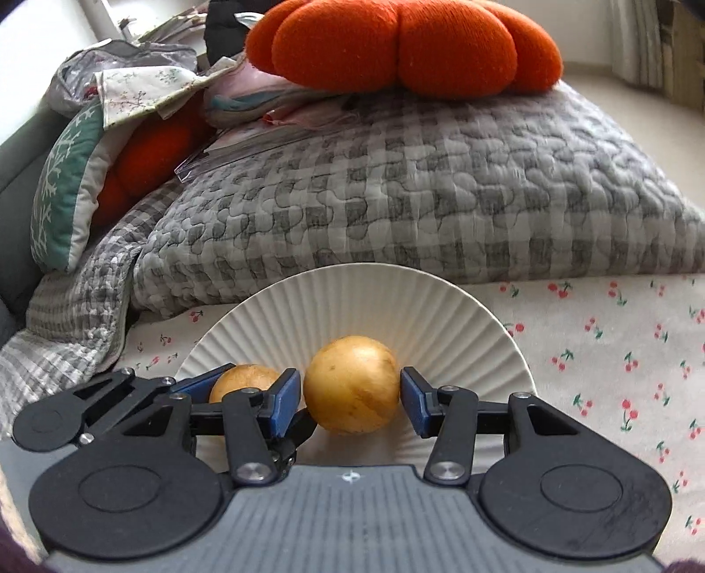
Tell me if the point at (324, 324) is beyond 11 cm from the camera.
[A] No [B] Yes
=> [B] Yes
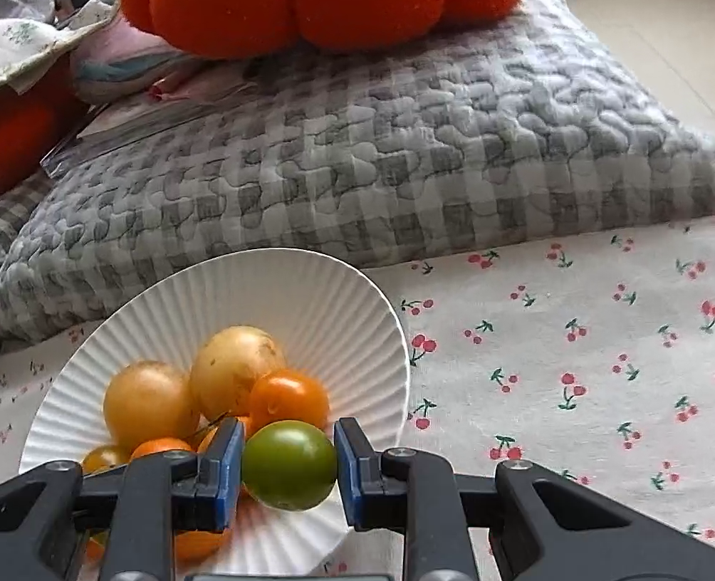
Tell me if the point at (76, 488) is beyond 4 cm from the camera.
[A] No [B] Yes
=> [B] Yes
